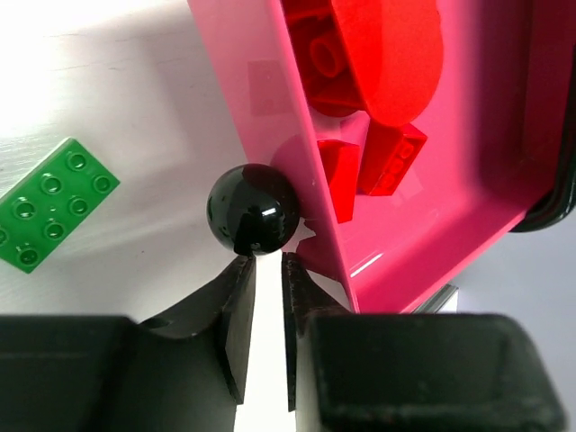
depth of point <521, 221>
Give it in centimetres. Answer in a sentence.
Answer: Measured from the camera, point <521, 221> is 20.2 centimeters away.
At what distance from the camera does point <223, 312> appear, in centimetres? Answer in a sentence.
Answer: Measured from the camera, point <223, 312> is 8.3 centimeters away.
Judge whether point <149, 81> lies more than 9 centimeters away from the camera. Answer yes or no.
Answer: Yes
whether point <361, 250> is farther from the viewer than point <279, 157>
Answer yes or no.
Answer: Yes
depth from camera for point <463, 65>
Give it in centimetres. Answer in a sentence.
Answer: From where the picture was taken, point <463, 65> is about 17.9 centimeters away.
So how far away from us is point <517, 178> in this picture, in centimetres? Answer in a sentence.
Answer: The distance from the camera to point <517, 178> is 21.9 centimeters.
